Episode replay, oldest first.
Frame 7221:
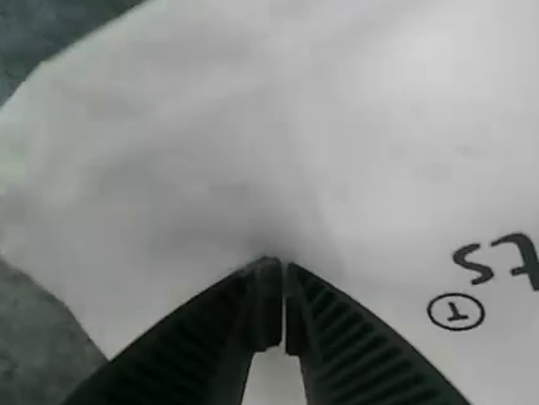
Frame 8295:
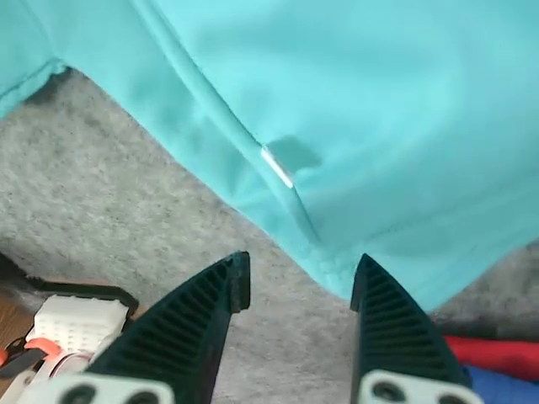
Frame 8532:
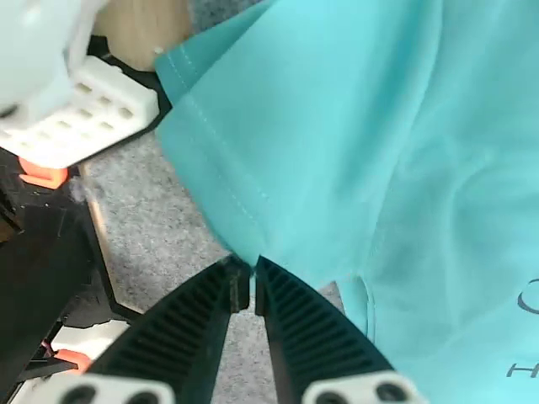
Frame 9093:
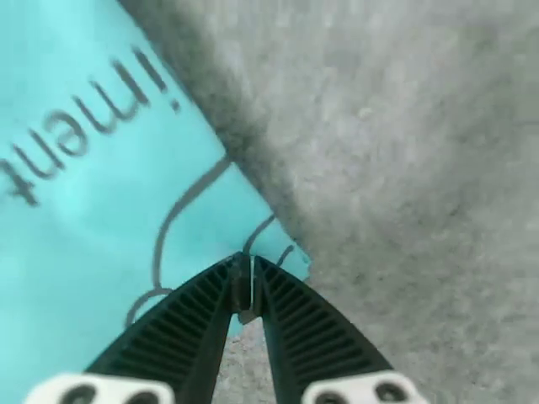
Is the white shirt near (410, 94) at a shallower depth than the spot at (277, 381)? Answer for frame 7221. yes
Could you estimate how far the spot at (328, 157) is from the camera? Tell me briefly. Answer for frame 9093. 0.137 m.
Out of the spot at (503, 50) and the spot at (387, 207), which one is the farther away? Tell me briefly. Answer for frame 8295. The spot at (387, 207).
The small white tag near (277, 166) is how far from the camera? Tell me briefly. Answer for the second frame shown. It's roughly 0.153 m from the lens.
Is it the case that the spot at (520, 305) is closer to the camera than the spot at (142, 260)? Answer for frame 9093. no
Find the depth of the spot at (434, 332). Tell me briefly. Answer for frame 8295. Depth: 0.091 m.
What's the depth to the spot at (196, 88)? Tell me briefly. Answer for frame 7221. It's about 0.114 m away.
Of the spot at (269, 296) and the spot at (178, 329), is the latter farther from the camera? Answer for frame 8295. no
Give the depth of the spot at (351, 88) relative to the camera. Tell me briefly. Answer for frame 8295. 0.131 m from the camera.
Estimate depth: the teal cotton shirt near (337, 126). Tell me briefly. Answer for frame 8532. 0.142 m from the camera.
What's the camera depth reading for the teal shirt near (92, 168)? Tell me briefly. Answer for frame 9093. Close to 0.123 m.
